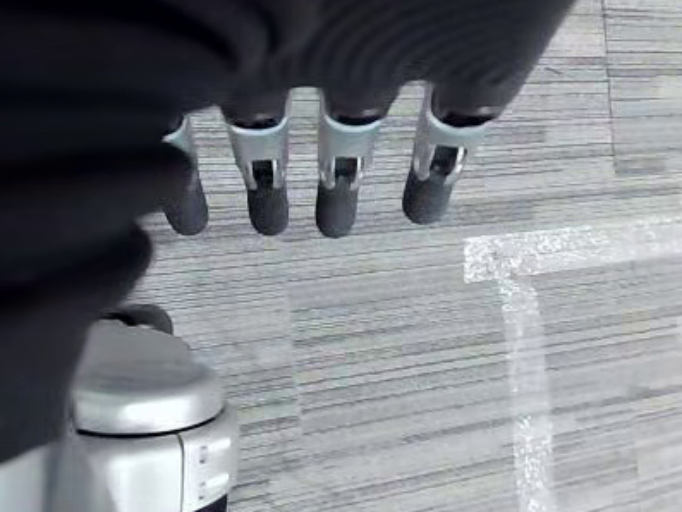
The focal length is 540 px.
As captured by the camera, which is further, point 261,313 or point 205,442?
point 261,313

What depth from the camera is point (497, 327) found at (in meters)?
0.771

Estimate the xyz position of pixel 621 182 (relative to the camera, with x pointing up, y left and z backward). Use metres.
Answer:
(0.102, -0.392, -0.842)

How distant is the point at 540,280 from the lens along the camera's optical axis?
2.606ft

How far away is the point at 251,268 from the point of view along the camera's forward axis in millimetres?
642

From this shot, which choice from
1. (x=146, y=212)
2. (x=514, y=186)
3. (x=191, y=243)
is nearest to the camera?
(x=146, y=212)

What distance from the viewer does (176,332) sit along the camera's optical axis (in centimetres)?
60.8

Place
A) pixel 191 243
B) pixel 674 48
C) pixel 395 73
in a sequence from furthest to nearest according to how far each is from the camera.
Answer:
pixel 674 48
pixel 191 243
pixel 395 73

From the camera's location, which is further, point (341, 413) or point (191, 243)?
point (341, 413)

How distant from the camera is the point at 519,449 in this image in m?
0.786

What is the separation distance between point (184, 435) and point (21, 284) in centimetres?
23.9

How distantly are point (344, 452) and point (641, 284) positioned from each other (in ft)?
1.654

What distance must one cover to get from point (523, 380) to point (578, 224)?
232mm

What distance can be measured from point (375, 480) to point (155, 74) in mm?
721

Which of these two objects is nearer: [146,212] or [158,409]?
[146,212]

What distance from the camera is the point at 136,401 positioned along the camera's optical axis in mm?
266

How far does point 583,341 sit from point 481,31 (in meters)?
0.808

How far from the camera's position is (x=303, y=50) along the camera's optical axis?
0.086 meters

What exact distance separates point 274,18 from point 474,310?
0.720 metres

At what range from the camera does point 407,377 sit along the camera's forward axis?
72.2 centimetres

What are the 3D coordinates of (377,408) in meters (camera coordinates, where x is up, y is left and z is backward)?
(-0.197, -0.045, -0.706)

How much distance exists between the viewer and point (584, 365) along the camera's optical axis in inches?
32.42

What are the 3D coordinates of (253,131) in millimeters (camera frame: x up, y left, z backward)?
(40, 28, -174)
